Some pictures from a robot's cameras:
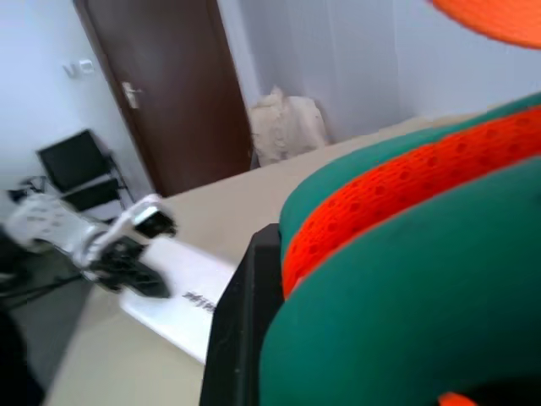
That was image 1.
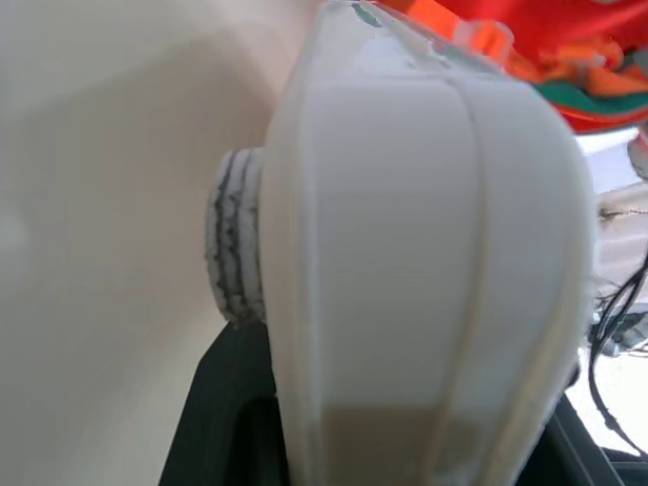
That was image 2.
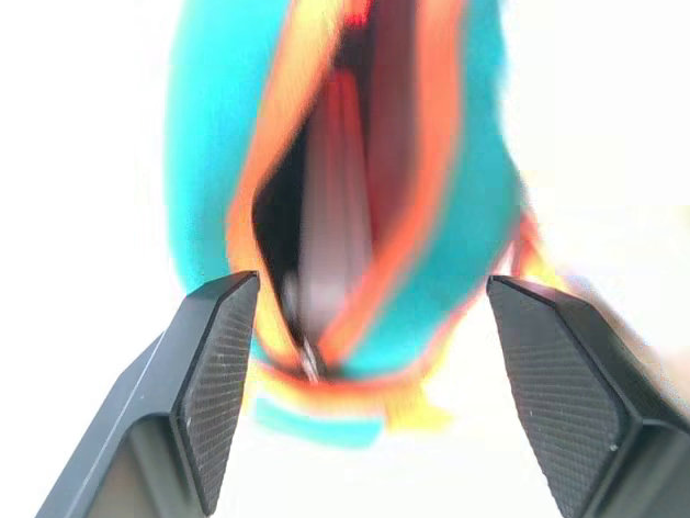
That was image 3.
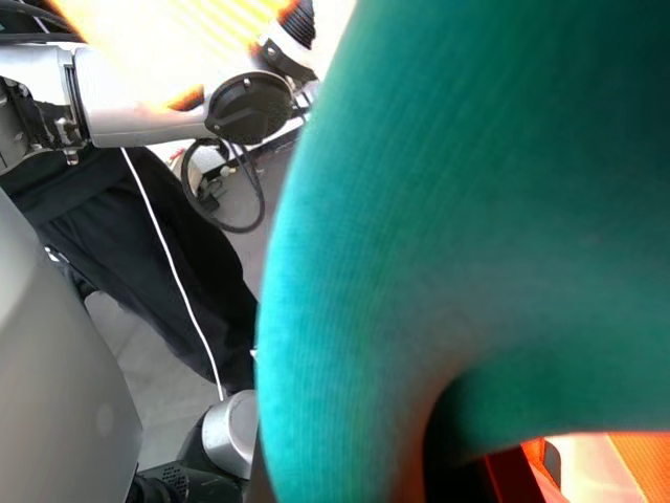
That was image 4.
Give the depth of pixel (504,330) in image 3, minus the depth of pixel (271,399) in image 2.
35mm
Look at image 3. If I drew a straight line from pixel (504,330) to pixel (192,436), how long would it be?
69mm
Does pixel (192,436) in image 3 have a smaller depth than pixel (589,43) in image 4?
No
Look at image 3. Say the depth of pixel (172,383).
62mm
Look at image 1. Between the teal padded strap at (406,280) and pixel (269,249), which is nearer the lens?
The teal padded strap at (406,280)
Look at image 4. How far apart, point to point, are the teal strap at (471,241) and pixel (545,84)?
20mm
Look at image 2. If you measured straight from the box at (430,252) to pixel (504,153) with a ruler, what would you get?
16mm
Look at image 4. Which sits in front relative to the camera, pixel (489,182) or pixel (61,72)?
Pixel (489,182)
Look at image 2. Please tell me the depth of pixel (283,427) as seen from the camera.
61mm
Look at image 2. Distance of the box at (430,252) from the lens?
53mm
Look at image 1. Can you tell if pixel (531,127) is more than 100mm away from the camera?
No
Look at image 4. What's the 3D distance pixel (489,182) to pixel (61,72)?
319mm
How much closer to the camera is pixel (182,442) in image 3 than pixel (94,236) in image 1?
325mm
